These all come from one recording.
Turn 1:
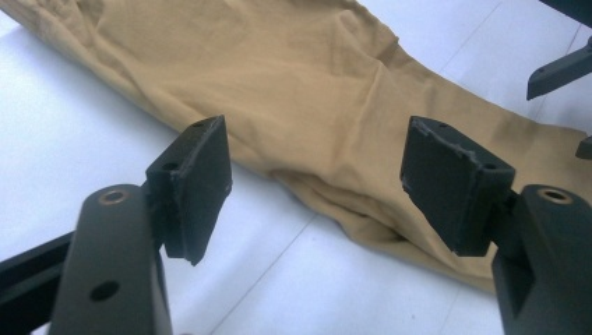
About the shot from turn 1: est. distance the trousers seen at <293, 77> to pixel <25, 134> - 16.6 cm
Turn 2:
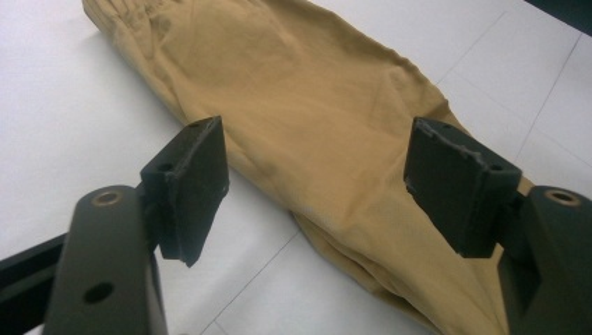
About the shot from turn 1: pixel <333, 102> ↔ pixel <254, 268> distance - 12.5 cm
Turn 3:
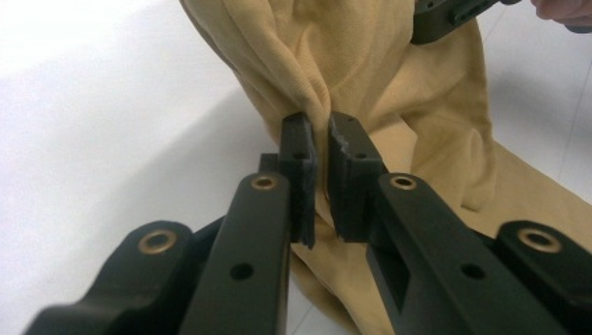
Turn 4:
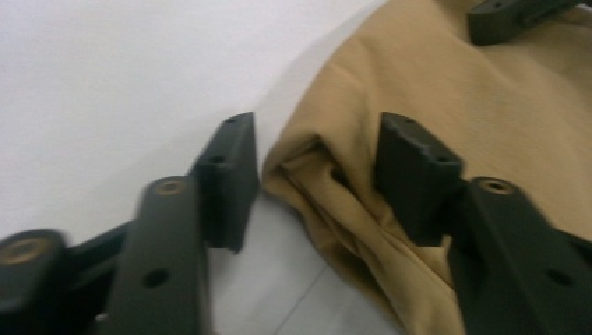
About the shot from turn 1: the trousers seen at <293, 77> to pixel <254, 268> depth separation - 5.9 cm
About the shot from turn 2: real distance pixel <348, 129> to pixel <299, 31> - 9.4 cm
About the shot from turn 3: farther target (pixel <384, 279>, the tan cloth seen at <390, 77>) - the tan cloth seen at <390, 77>
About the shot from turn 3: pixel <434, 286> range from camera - 5.1 cm
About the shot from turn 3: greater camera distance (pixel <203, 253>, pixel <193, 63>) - pixel <193, 63>
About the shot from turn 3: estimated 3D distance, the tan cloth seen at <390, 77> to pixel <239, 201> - 10.3 cm
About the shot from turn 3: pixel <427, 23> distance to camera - 14.4 cm
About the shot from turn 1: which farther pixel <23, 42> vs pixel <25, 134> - pixel <23, 42>
